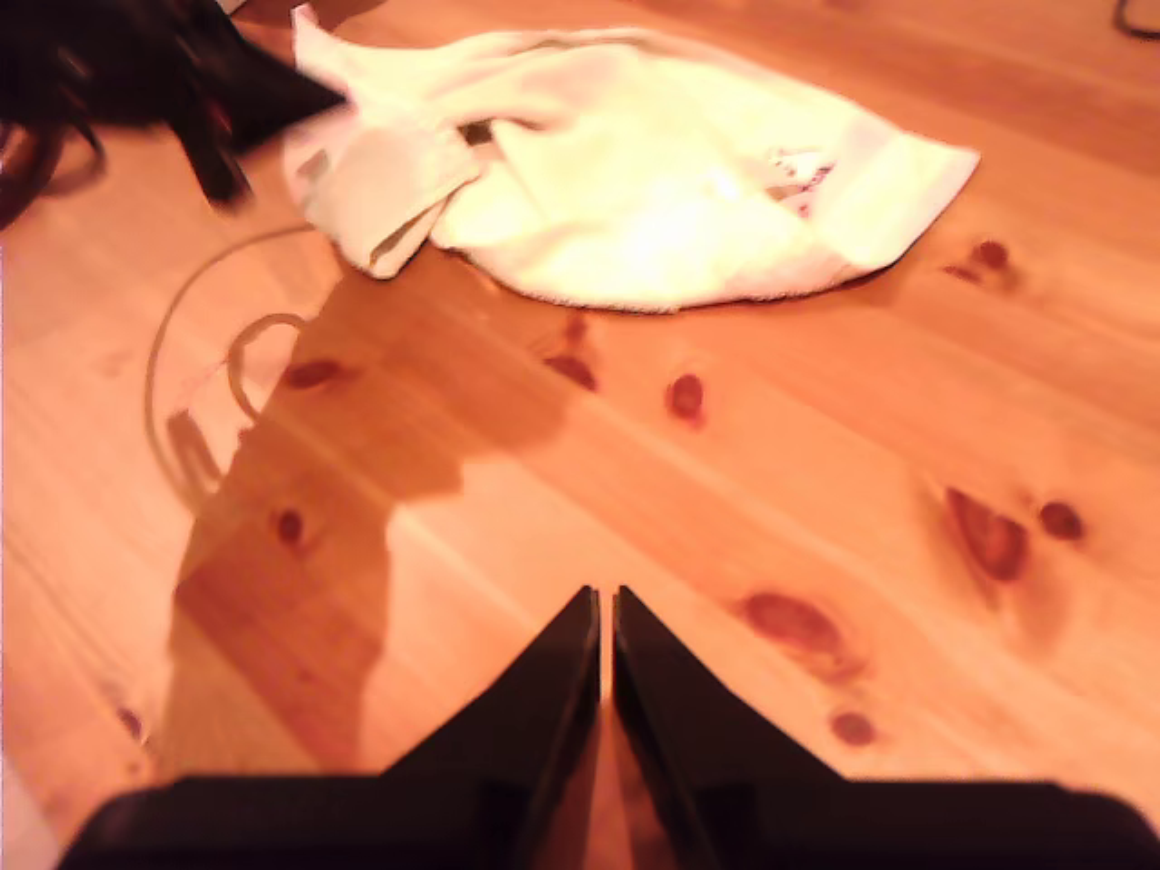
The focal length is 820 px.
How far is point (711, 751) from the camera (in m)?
0.08
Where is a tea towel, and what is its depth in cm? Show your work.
Position in the image: (637, 180)
Edges: (287, 146), (960, 191)
Size in the image = sqrt((960 - 287)^2 + (191 - 146)^2) = 675 px
Actual size: about 36.4 cm
Depth = focal length * actual size / size in the image = 820 * 36.4 / 675 = 44.2 cm
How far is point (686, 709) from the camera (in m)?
0.09
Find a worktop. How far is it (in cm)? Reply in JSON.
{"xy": [762, 526], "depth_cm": 32.7}
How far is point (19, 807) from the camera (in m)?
0.33
